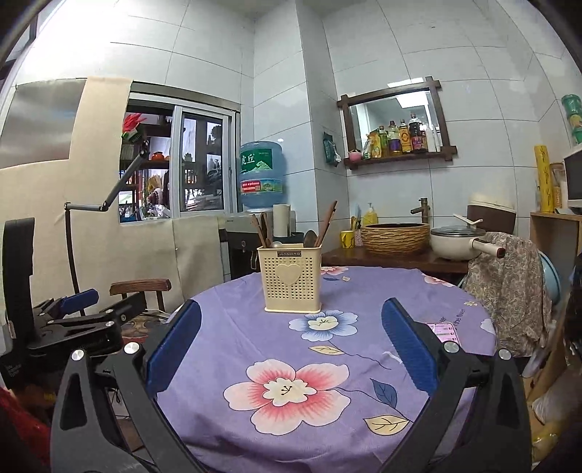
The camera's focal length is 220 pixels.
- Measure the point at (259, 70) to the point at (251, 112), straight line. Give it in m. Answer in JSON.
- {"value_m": 0.40}
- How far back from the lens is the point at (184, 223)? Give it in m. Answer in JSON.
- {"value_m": 1.14}
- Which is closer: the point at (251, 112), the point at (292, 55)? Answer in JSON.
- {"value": "point at (292, 55)"}
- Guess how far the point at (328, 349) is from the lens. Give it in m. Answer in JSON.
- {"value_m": 0.34}
